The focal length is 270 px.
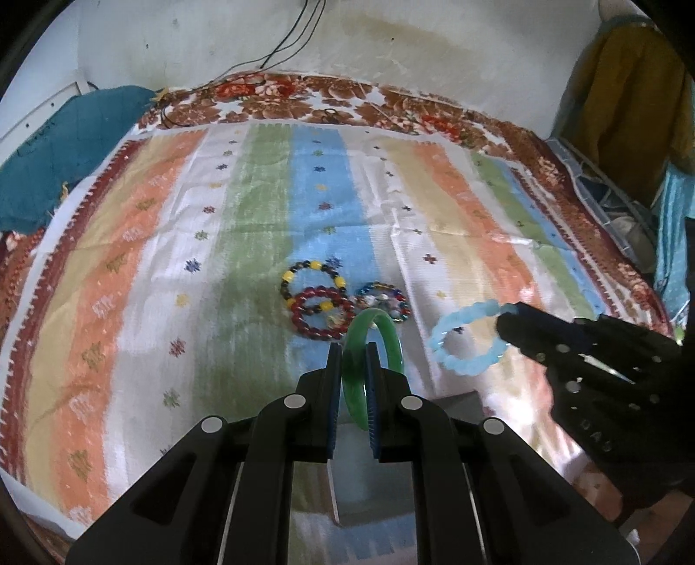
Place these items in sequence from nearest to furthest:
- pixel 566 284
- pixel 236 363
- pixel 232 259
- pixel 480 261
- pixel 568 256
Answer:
pixel 236 363
pixel 232 259
pixel 480 261
pixel 566 284
pixel 568 256

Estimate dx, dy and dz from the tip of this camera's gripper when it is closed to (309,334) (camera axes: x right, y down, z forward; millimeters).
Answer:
(-46, 16, 153)

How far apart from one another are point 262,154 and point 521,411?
616 millimetres

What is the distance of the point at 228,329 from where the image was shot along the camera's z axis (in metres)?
0.262

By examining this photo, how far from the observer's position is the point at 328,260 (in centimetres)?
35.2

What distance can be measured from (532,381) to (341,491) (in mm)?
285

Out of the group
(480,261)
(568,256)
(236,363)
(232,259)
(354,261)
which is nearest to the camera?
(236,363)

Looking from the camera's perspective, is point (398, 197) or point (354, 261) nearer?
point (354, 261)

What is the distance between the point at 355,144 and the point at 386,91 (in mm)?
386

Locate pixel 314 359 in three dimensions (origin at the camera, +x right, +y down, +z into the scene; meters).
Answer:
(-0.039, 0.075, 0.268)

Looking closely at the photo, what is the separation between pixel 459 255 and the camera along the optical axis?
40.1 centimetres

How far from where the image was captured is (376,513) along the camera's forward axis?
0.586ft

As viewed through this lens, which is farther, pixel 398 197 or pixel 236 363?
pixel 398 197

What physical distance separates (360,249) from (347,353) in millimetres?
262

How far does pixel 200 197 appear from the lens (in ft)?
1.225

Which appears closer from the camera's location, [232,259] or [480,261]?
[232,259]

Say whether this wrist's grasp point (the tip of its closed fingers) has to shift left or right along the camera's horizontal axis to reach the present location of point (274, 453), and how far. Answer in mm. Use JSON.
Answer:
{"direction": "left", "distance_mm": 19}

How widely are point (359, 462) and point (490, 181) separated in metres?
0.726

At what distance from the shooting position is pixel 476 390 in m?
0.268

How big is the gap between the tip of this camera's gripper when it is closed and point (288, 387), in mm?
142

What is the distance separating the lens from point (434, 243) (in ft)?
1.322

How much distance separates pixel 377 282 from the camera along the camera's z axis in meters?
0.342

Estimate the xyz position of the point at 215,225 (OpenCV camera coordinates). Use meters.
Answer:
(-0.201, -0.091, 0.349)

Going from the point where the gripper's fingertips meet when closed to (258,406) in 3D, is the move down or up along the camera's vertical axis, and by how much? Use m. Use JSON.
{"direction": "down", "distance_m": 0.077}

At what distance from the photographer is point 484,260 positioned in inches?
16.22

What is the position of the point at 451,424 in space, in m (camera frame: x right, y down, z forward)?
(0.030, 0.041, 0.069)

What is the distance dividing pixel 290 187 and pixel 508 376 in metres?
0.441
